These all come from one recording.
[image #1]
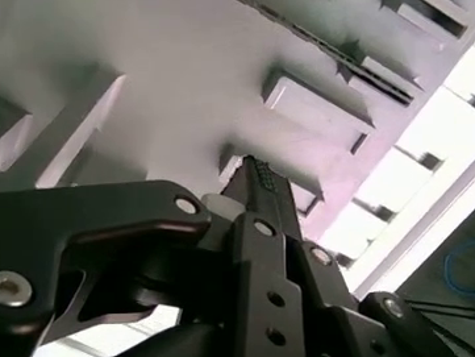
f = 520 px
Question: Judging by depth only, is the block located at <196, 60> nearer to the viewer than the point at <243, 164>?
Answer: No

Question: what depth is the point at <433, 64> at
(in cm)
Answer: 26.2

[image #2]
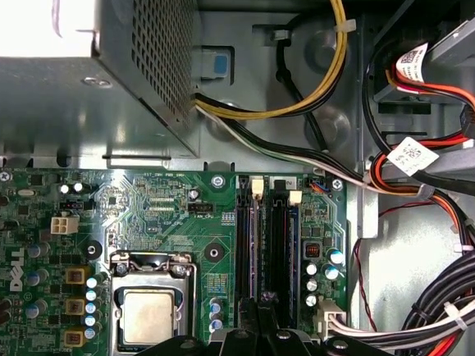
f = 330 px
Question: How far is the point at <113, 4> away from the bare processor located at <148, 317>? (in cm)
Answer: 17.1

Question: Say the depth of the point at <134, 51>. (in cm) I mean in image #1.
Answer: 26.1

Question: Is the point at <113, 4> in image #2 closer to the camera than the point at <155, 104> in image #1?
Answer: Yes

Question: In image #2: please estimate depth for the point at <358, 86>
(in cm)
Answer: 21.2

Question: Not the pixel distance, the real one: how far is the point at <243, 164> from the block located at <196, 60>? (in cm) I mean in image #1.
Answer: 11.1

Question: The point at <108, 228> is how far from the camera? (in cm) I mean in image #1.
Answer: 9.7

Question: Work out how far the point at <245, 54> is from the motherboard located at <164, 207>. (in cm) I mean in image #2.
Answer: 11.3

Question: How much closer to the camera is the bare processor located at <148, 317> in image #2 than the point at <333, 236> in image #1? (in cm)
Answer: 12.7

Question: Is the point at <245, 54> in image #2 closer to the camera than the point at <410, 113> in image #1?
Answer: Yes

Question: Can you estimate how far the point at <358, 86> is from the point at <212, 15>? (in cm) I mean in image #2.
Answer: 10.7

